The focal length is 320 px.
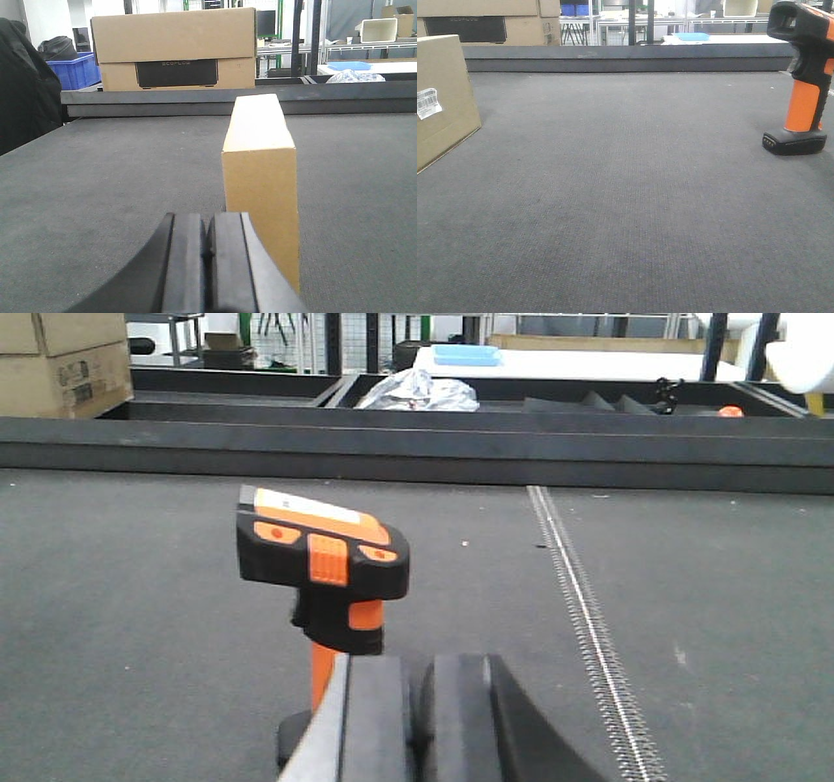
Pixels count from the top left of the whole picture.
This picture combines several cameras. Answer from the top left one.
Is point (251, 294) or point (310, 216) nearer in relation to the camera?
point (251, 294)

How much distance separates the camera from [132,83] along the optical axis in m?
0.99

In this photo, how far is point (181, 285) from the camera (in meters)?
0.07

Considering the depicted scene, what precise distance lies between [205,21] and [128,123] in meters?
0.36

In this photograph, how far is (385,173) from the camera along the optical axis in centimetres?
53.0

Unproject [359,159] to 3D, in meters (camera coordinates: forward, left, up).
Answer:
(0.591, -0.291, -0.033)

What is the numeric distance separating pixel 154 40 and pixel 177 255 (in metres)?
0.92

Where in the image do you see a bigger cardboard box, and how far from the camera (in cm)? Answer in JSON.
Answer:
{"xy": [173, 49], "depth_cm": 93.8}

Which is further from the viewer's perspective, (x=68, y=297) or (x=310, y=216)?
(x=310, y=216)

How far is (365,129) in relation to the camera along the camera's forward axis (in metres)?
0.75

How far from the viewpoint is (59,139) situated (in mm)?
837

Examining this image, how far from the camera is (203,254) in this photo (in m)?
0.09

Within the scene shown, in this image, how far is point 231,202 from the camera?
225 millimetres

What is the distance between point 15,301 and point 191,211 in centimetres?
22.3

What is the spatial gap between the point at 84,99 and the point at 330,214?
0.82 meters

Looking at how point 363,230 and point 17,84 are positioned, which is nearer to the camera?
point 363,230

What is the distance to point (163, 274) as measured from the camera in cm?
7.9

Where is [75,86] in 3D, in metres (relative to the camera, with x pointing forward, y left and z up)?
(1.684, 0.655, 0.284)

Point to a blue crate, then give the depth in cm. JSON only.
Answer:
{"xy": [70, 70], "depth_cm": 164.3}
